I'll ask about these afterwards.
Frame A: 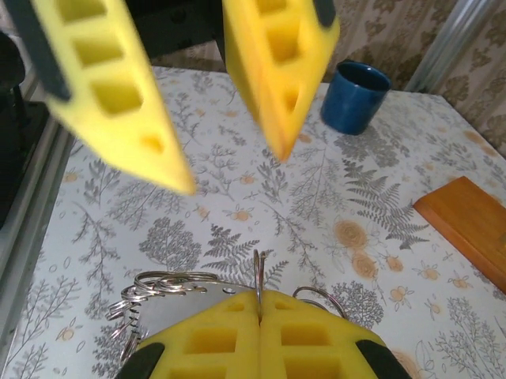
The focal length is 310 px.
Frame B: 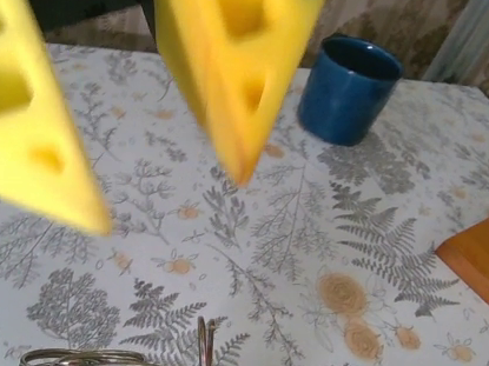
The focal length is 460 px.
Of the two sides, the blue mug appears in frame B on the right.
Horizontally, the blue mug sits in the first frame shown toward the right.
